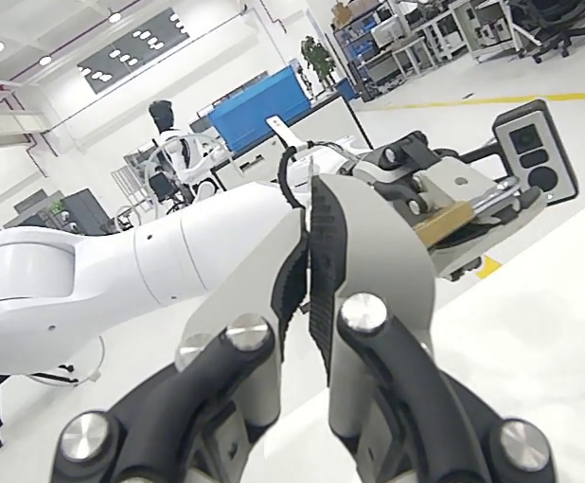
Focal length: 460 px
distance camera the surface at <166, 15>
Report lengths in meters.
About 6.140 m.

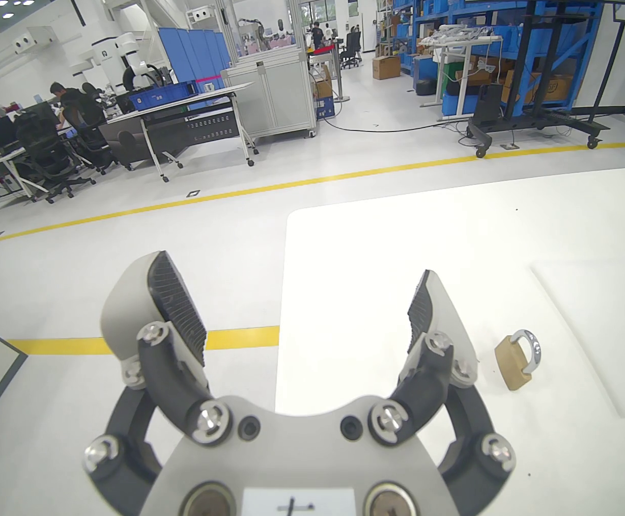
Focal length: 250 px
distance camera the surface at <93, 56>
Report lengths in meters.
About 2.474 m.

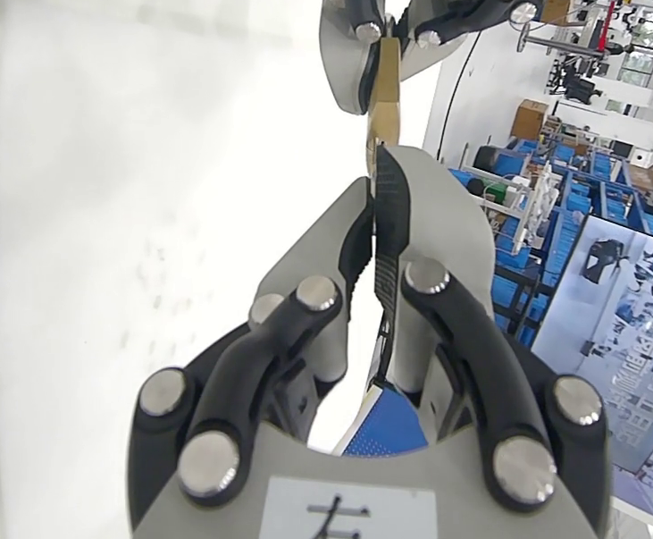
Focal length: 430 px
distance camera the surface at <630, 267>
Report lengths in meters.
About 1.811 m.

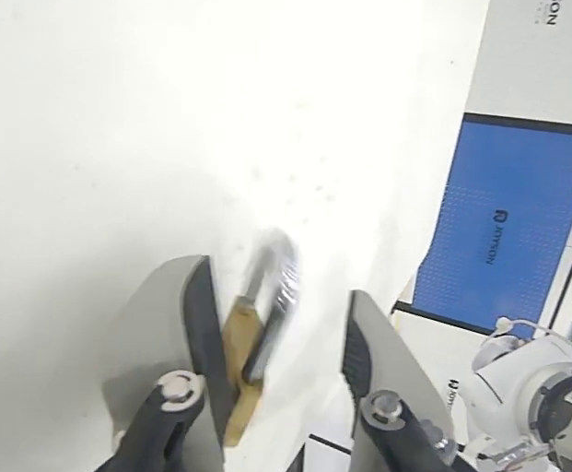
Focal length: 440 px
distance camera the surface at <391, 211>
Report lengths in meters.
About 0.387 m.

